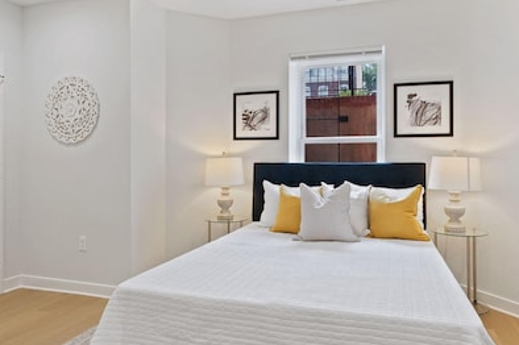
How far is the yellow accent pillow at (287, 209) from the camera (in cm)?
313.7
